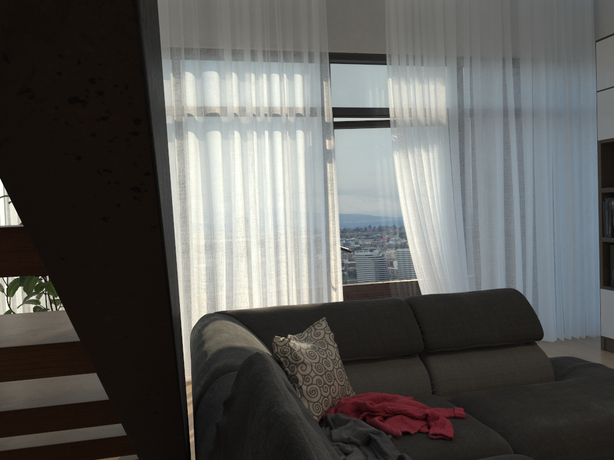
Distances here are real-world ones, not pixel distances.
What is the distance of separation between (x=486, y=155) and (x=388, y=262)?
122cm

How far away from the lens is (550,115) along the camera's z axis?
14.9ft

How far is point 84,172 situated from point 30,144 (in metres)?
0.04

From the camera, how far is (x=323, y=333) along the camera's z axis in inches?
91.4

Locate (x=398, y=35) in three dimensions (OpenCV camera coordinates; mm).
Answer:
(725, -1548, 4218)

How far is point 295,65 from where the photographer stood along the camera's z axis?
414 centimetres

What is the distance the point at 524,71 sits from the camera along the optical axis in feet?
14.7

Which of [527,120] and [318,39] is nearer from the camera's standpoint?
[318,39]

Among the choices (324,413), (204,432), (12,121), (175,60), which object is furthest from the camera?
(175,60)

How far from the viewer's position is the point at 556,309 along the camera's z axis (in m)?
4.67

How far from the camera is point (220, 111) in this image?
395 centimetres

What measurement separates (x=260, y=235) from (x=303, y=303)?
0.67 m

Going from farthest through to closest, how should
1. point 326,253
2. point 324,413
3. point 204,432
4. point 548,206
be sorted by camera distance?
point 548,206 > point 326,253 > point 324,413 > point 204,432

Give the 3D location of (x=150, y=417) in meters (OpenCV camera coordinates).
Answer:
(-0.26, 0.31, 0.87)

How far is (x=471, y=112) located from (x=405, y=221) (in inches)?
43.7

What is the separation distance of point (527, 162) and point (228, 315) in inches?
124

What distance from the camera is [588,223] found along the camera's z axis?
464 cm

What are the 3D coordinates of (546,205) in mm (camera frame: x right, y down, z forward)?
(2031, -211, 4508)

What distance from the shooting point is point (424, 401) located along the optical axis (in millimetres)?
2233

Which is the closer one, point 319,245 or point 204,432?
point 204,432

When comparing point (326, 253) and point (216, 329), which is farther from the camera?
point (326, 253)

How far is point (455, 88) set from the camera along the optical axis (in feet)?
14.0

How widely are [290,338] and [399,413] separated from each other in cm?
52
